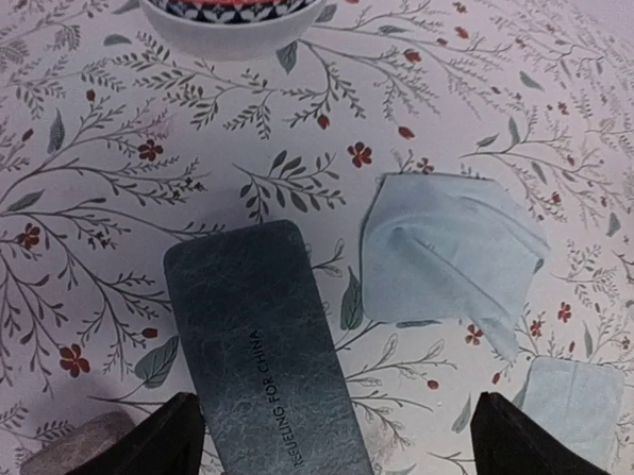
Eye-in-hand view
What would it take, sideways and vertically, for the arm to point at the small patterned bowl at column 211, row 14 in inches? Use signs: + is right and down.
-2.3, -4.7
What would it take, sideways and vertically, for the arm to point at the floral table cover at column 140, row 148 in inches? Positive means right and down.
-4.6, -2.0
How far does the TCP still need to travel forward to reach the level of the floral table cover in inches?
5.0
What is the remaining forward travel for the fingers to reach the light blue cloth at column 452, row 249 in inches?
5.2
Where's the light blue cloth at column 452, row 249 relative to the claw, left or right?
right
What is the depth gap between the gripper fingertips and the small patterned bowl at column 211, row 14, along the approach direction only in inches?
4.2
